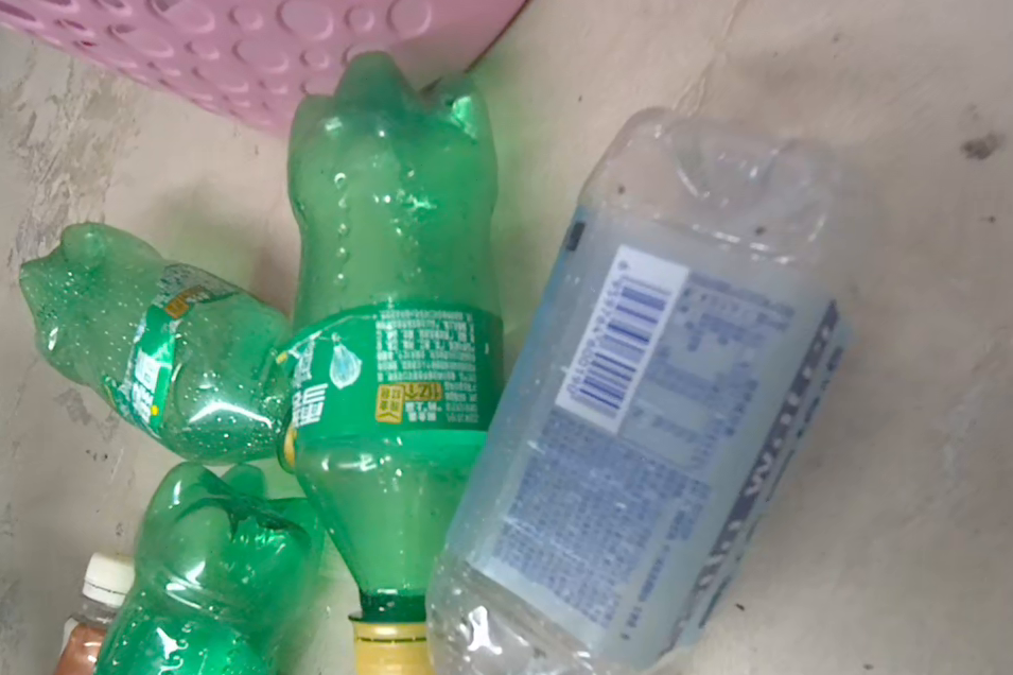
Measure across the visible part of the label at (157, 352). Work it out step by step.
Real size: about 5.7 cm
Edges: (121, 414), (205, 271)
Size in pixels = sqrt((205 - 121)^2 + (414 - 271)^2) = 166 px
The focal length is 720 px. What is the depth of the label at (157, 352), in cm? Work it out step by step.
Distance = focal length * real size / size in pixels = 720 * 5.7 / 166 = 24.7 cm
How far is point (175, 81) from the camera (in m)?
0.224
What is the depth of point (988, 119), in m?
0.156
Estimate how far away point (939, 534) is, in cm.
15.4
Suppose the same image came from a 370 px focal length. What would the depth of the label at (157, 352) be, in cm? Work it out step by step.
Distance = focal length * real size / size in pixels = 370 * 5.7 / 166 = 12.7 cm
